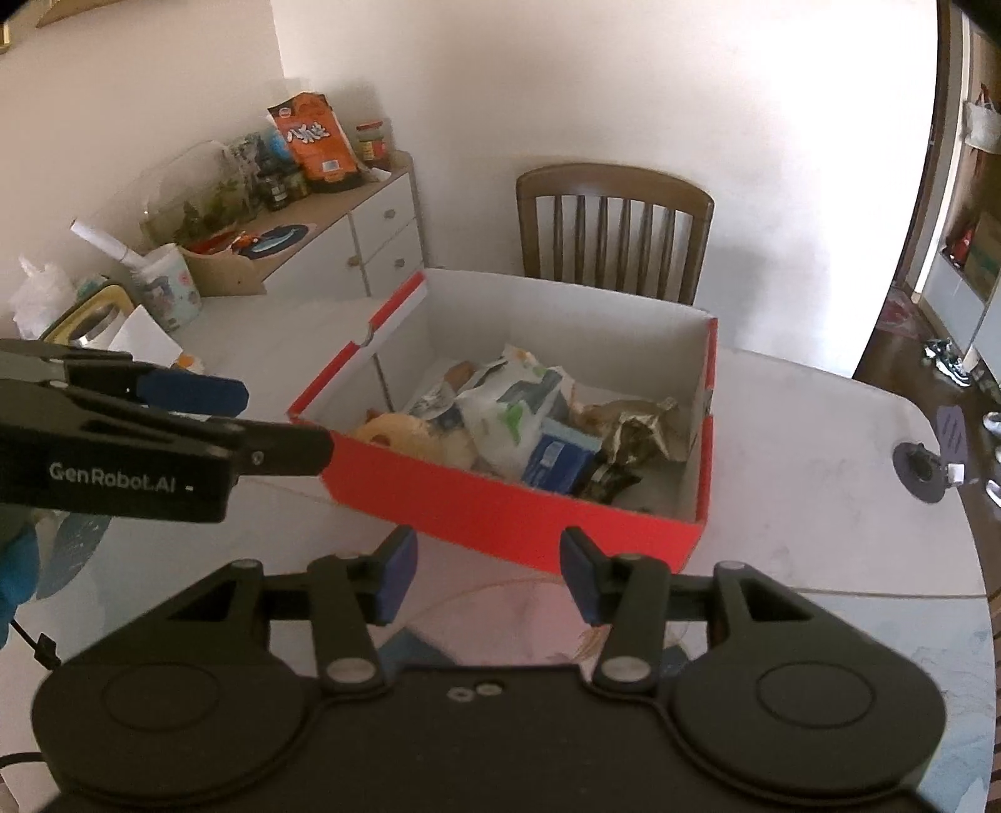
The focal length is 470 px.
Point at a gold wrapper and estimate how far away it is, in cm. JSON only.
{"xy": [634, 430], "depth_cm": 35.2}
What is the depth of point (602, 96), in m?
0.803
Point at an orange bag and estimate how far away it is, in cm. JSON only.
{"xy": [314, 136], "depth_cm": 82.9}
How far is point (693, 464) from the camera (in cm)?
29.4
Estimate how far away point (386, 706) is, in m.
0.050
